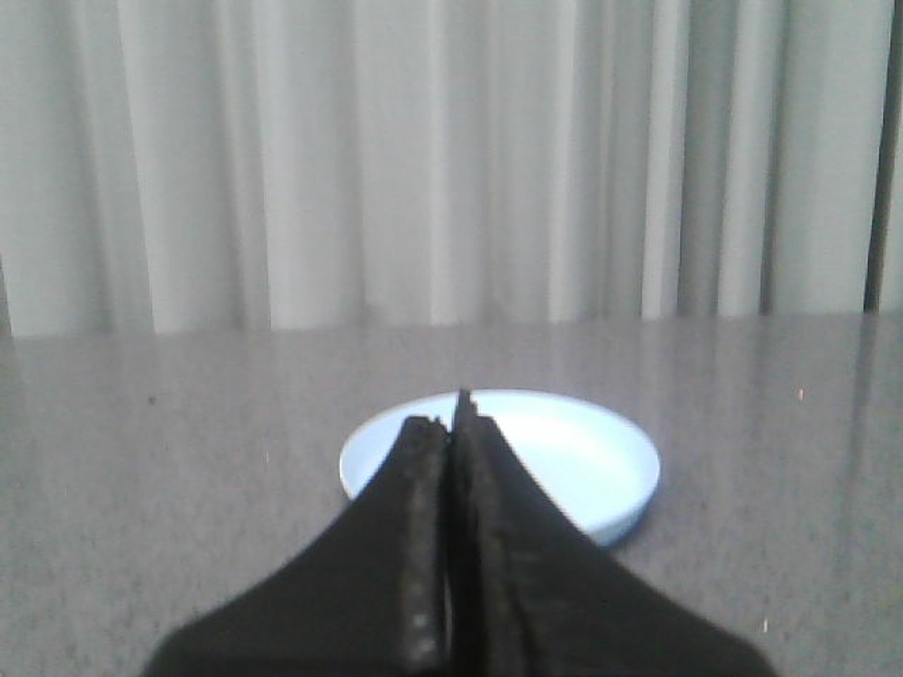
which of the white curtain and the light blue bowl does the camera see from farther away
the white curtain
